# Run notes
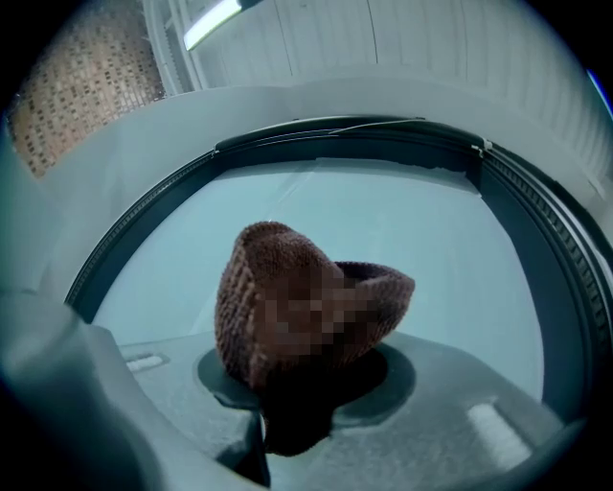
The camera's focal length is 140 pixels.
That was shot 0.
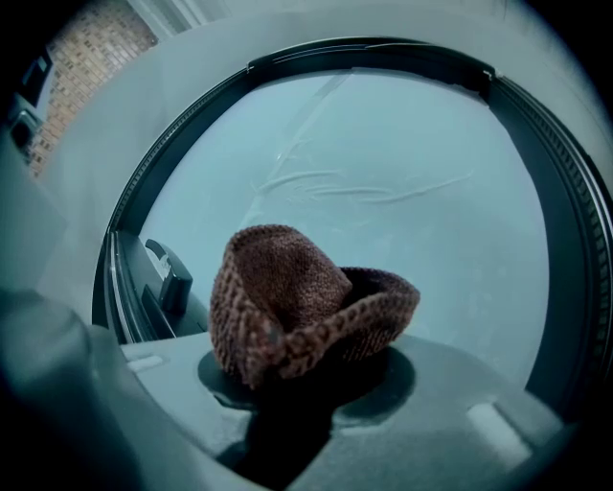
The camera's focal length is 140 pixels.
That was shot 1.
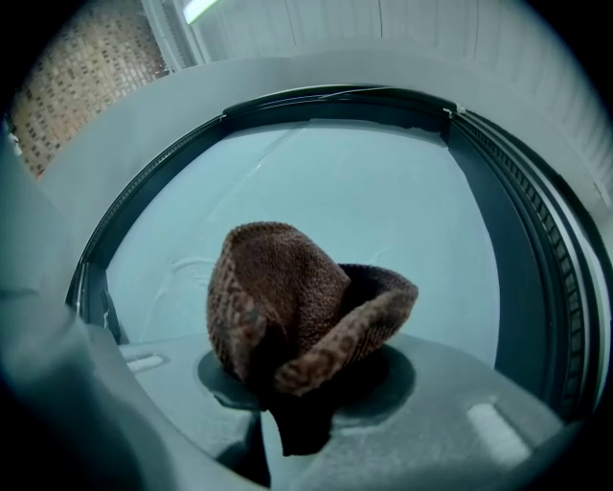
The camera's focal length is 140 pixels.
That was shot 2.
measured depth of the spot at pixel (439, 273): 11 cm
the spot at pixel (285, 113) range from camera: 39 cm
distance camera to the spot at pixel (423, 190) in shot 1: 12 cm
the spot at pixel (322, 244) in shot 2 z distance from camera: 14 cm
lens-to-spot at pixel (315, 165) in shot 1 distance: 16 cm
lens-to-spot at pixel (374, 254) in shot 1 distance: 11 cm
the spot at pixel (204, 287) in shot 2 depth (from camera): 14 cm
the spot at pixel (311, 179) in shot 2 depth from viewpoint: 21 cm
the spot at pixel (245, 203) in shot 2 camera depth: 20 cm
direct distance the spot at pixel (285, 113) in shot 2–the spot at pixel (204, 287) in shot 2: 57 cm
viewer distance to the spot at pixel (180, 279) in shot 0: 17 cm
